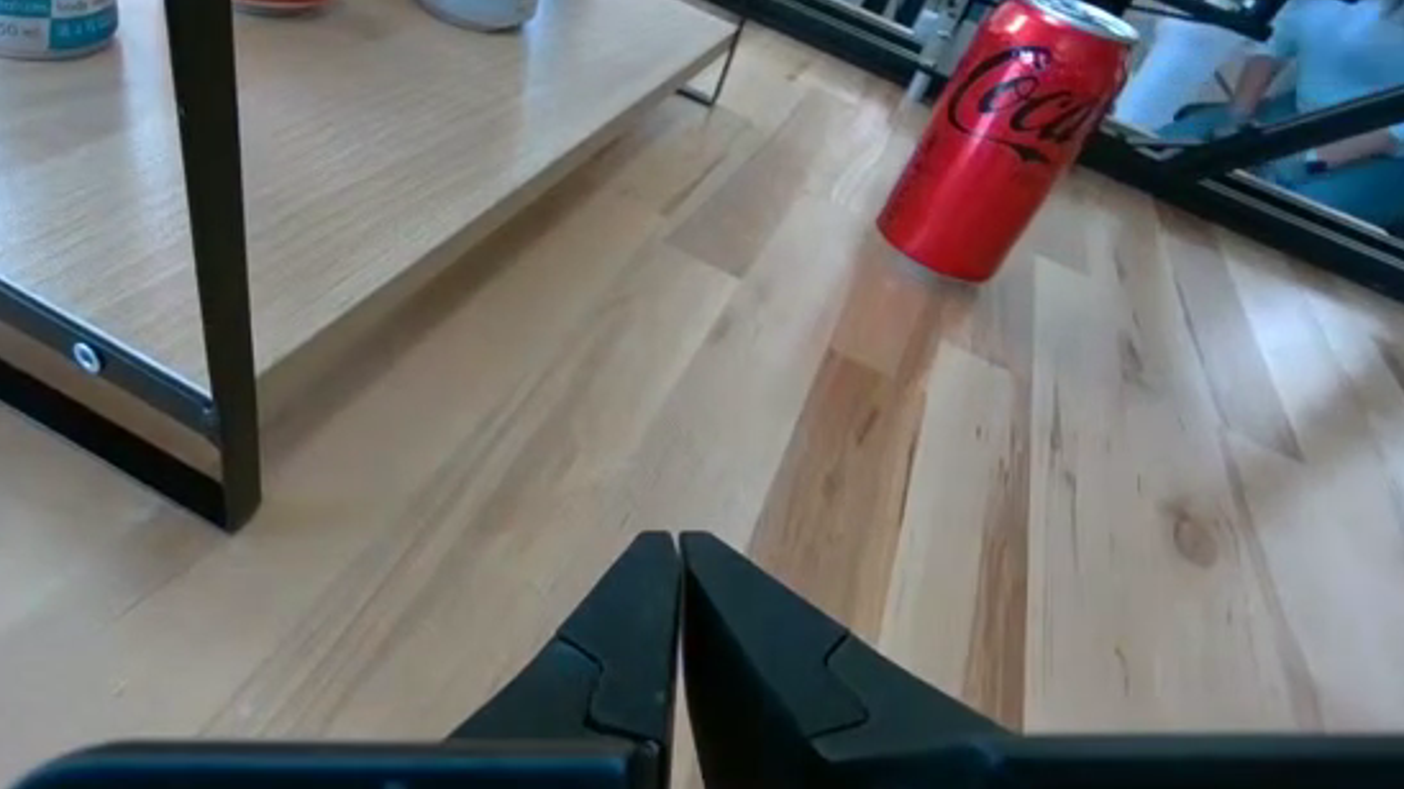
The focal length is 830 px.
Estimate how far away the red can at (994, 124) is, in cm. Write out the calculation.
Actual size ≈ 6.3 cm
Edge pixels: (943, 93), (1065, 169)
Size in the image = √((1065 − 943)² + (169 − 93)²) = 144 px
Depth = focal length × actual size ÷ size in the image = 830 × 6.3 ÷ 144 = 36.3 cm
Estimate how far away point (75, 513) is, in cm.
19.2
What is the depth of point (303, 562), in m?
0.200
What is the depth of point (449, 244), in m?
0.239
